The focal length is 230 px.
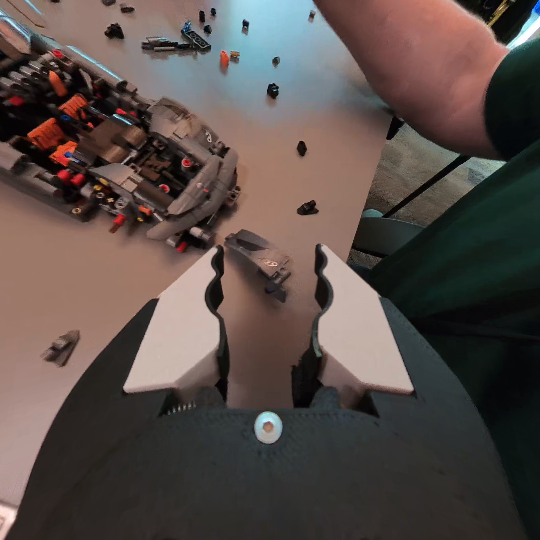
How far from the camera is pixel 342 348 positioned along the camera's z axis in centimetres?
7.1

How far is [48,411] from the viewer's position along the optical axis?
0.146 metres

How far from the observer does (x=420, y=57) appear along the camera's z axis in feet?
0.867

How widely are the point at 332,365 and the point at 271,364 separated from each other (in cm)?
13.2

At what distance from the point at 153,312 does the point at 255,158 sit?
22.4 centimetres

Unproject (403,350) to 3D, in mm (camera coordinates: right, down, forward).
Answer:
(41, 25, 70)

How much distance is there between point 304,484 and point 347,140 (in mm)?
349

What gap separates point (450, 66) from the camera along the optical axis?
0.263m

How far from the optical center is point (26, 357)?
152 millimetres

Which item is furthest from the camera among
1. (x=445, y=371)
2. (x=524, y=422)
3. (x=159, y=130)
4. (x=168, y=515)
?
(x=159, y=130)

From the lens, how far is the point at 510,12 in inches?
48.45

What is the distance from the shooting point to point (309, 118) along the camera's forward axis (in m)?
0.298

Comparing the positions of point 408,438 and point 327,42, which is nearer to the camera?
point 408,438

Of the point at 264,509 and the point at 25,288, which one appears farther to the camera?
the point at 25,288

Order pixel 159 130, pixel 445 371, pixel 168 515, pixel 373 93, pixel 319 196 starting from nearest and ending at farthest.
pixel 168 515 → pixel 445 371 → pixel 159 130 → pixel 319 196 → pixel 373 93

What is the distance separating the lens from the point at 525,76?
0.763 ft

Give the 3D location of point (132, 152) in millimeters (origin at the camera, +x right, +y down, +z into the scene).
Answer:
(-110, -94, 182)

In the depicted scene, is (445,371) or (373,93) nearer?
(445,371)

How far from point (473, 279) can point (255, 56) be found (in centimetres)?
37.7

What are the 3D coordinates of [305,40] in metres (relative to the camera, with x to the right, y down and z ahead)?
(0.056, -0.360, 0.356)

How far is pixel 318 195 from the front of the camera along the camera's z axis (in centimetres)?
26.0

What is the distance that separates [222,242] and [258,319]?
0.078 metres

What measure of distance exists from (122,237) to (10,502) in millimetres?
174
